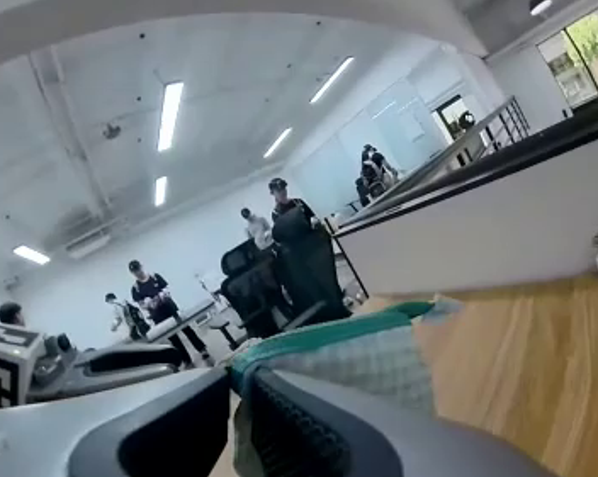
At what distance from the camera does the point at (157, 39) appear? -> 7.4 feet.
How far would I have to move to get from the point at (233, 21) to the point at (456, 235) in a straight line? -> 12.3 feet.
What's the depth of the point at (276, 134) in this frame? -> 19.9 feet.
If you stretched a string from the point at (157, 39) straight to the point at (67, 204), how long would it be? -> 11.0 feet.
In this picture, how far from the camera is the point at (26, 170)? -> 7.1 feet.
